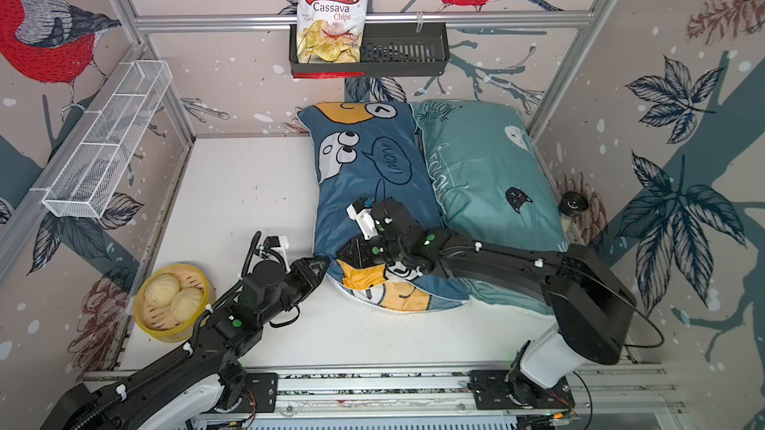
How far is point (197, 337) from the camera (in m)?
0.567
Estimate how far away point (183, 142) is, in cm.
125.9
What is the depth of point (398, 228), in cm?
65.7
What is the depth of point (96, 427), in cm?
41.3
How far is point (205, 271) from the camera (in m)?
0.914
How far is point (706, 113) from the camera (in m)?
0.657
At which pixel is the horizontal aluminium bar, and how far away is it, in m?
(140, 17), 0.943 m
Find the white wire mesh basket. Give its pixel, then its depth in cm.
(110, 131), 81.3 cm
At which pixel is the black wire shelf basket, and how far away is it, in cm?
(389, 50), 108.4 cm
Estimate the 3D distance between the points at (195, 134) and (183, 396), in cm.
88.1
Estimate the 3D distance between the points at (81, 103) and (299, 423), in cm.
81.8
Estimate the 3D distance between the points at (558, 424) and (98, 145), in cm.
109.6
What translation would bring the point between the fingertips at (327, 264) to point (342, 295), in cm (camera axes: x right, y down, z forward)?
3.3, 7.7, 2.2
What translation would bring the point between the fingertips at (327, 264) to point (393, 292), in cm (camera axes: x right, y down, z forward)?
15.7, 8.0, 5.0
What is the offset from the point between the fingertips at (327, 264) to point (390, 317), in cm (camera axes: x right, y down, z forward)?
14.7, 13.5, 4.0
